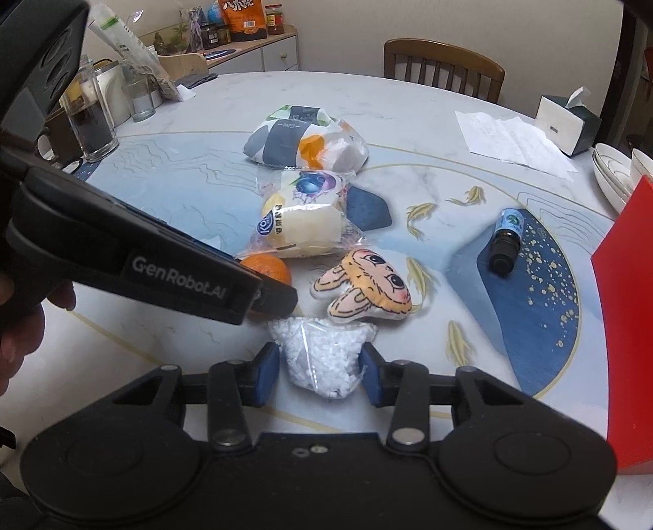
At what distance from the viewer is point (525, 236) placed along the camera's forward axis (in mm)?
228

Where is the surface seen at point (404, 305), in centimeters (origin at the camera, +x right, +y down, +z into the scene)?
(4.8, 1.5, 16.8)

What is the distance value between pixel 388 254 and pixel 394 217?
4.3 centimetres

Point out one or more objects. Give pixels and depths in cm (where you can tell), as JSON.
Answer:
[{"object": "tissue box", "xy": [567, 122]}, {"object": "bagged blueberry bread", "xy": [304, 216], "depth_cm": 18.2}, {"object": "orange", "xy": [267, 267]}, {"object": "chair", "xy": [443, 64], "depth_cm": 85.2}, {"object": "small dark bottle", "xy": [506, 241], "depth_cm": 19.5}, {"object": "plush face toy", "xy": [367, 285], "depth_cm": 16.2}]

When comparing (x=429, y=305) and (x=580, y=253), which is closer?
(x=429, y=305)

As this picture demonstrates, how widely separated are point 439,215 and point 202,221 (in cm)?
20.5

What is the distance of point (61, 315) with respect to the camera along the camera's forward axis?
0.188 metres

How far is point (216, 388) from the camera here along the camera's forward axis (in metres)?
0.078

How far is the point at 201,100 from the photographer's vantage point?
46.2cm

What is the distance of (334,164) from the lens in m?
0.253

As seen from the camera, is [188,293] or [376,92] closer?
[188,293]

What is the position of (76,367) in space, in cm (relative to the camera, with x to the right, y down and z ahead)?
(-17.8, 6.5, 16.1)

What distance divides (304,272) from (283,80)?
1.598 feet

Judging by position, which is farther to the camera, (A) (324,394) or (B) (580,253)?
(B) (580,253)

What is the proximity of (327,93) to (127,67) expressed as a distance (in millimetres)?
396

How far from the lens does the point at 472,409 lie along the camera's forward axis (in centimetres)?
6.2

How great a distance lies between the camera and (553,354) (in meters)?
0.160

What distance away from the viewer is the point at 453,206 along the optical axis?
0.820ft
